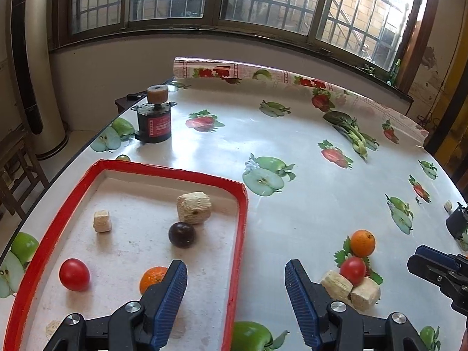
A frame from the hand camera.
(1) For a vector drawn from the red tomato located at x=74, y=273 to the orange located at x=362, y=241 in image coordinates, does its horizontal component point right or left?
Solution: Right.
(2) In image terms, which way, left or right, should the gripper shift to go from the red tomato located at x=74, y=273 over to the orange located at x=362, y=241?
Solution: Right.
